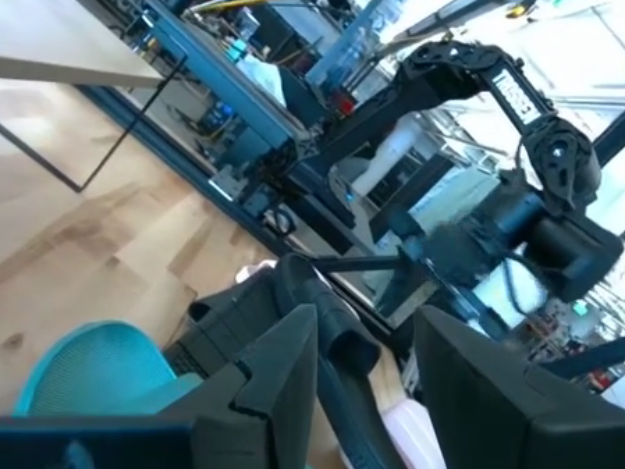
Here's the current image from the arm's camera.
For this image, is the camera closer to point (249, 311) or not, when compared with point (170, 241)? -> Yes
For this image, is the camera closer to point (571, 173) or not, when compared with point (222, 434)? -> No
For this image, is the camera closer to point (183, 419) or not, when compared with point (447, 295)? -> Yes
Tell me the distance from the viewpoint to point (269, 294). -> 49.4 centimeters
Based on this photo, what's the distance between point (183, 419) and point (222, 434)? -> 0.5 centimeters
